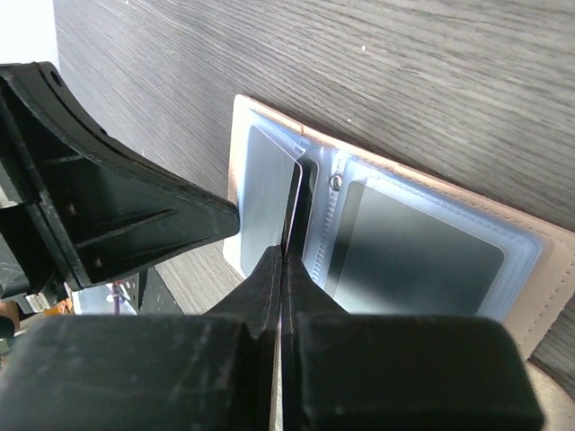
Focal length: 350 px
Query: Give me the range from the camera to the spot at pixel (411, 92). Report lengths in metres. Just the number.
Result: 0.114
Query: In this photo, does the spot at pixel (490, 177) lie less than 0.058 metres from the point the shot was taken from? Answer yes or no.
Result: no
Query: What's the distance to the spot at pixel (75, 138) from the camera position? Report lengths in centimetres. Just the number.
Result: 14.3
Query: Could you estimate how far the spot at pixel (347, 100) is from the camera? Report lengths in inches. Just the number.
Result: 5.3
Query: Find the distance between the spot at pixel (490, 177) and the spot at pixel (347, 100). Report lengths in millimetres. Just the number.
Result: 59
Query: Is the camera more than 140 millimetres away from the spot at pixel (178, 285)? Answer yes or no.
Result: yes
